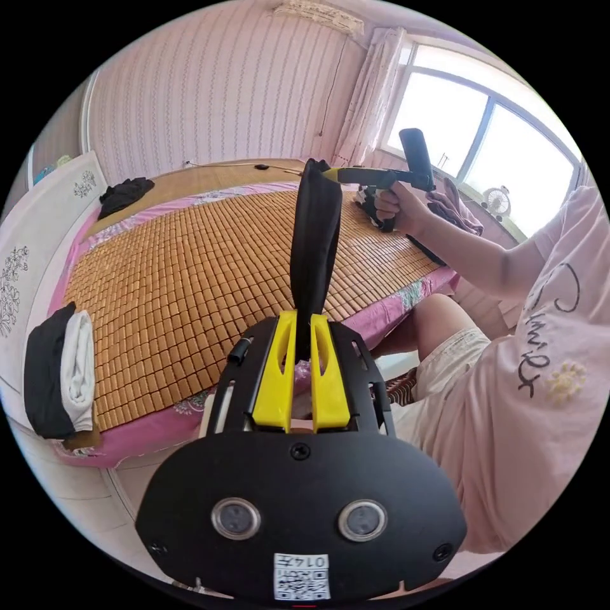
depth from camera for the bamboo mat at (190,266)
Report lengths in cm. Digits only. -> 41.1
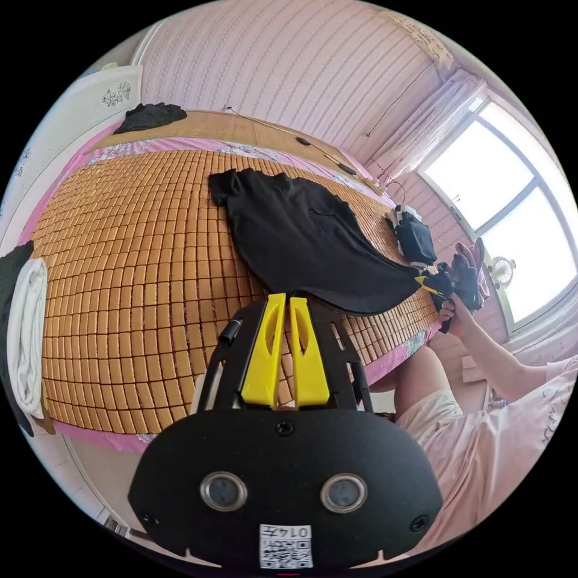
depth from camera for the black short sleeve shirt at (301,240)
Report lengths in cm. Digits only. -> 35.2
